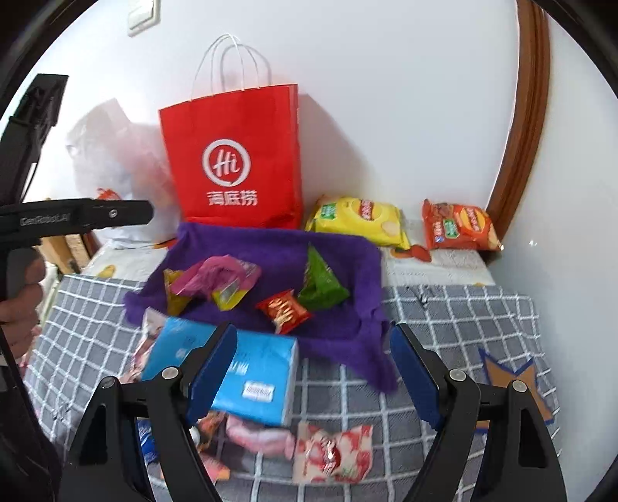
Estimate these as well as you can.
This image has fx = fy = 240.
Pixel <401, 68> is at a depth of 29.1 cm.
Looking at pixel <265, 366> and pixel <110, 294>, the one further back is pixel <110, 294>.
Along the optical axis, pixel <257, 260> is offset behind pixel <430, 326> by 9.3 cm.
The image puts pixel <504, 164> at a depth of 37.5 cm.
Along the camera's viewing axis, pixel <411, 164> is 42.6 cm out.
